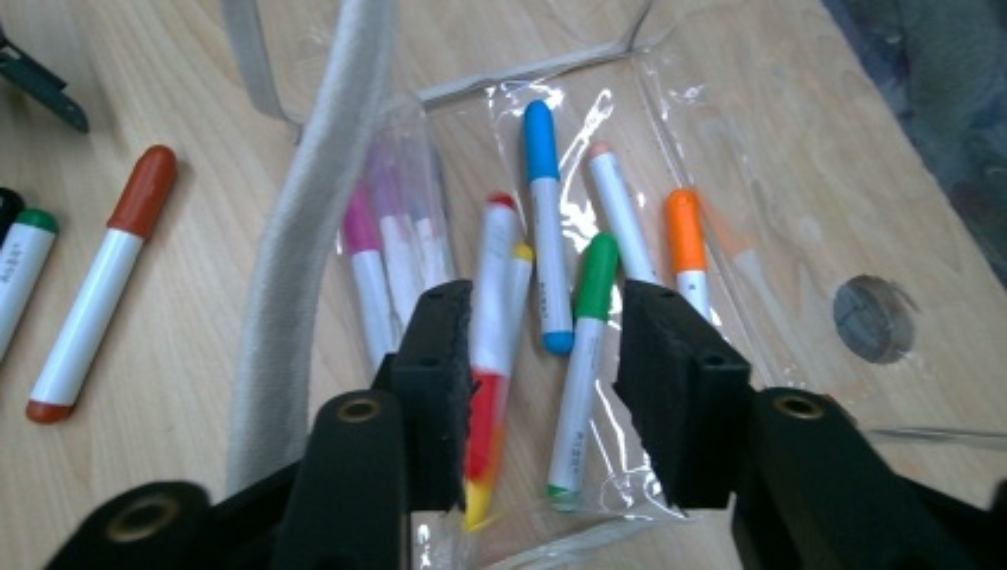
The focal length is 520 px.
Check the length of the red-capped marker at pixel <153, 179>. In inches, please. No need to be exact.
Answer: Roughly 5 inches.
